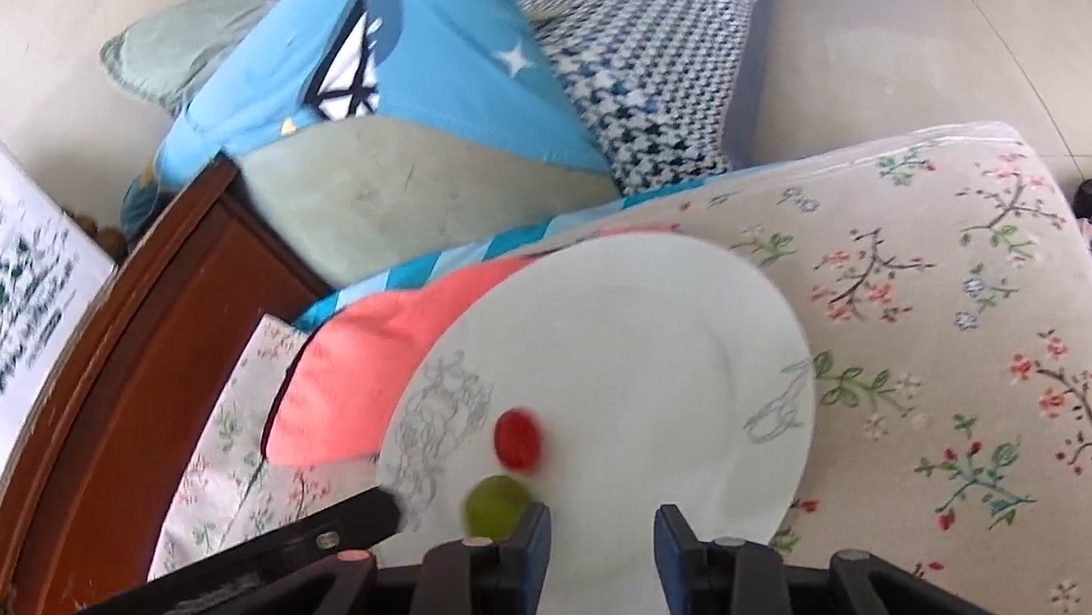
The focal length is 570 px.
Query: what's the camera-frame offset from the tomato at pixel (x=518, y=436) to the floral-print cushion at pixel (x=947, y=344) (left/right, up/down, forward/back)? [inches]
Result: right by 6.7 inches, up by 1.5 inches and back by 1.9 inches
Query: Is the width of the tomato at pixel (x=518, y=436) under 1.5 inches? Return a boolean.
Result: true
